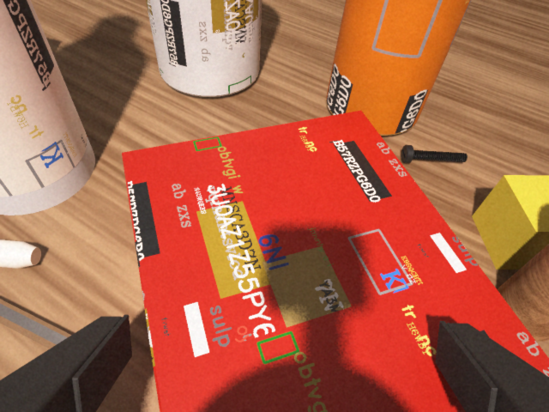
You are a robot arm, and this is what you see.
**Question:** Tell me the distance between the camera and the box at (302, 274). Answer in cm. Number only.
**Answer:** 15.2

**Question:** I want to know how far the point at (386, 3) is from the camera. Answer in cm. Number only.
**Answer:** 19.1

**Question:** Which is more close to camera, the bolt at (431, 155) or the point at (278, 252)?
**Answer:** point at (278, 252)

**Question:** Let me check the distance from the can at (391, 58) to the point at (479, 39). Answer in cm. Number only.
**Answer:** 20.1

**Question:** does the can at (391, 58) exceed 10 cm in distance from the camera
**Answer:** yep

